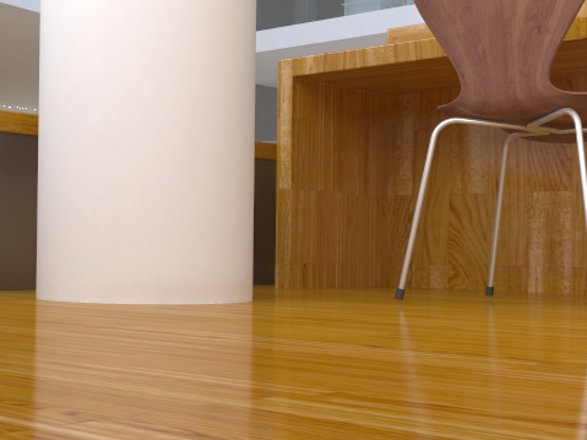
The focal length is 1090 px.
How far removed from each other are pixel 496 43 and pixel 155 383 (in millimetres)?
1478

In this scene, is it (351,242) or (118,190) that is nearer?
(118,190)

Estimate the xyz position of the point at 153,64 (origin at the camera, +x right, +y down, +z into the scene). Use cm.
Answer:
(-25, -28, 194)

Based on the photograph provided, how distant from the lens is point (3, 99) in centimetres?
1483

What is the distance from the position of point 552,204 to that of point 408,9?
750 centimetres

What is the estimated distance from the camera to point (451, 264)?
10.0 ft

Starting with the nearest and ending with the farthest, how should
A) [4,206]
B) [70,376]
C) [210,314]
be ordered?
[70,376]
[210,314]
[4,206]

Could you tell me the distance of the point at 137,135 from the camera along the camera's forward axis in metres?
1.94

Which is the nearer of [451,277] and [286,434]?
[286,434]

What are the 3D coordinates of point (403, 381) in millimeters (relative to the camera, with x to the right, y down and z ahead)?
(84, 125, 847)

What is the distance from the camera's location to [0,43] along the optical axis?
11.4 meters

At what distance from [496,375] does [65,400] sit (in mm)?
377

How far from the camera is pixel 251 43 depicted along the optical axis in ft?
6.92

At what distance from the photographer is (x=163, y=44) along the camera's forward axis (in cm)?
195

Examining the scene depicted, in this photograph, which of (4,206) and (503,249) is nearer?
(4,206)

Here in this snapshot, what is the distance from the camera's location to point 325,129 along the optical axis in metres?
2.96

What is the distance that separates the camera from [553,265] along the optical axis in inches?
113

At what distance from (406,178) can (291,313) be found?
1.48 metres

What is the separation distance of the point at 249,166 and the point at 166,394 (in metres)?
1.37

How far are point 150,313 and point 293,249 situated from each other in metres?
1.20

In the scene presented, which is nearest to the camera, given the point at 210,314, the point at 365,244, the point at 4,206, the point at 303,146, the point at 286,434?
the point at 286,434

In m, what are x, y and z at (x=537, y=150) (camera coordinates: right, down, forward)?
(0.63, -0.18, 2.91)

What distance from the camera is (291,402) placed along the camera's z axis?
0.71 metres
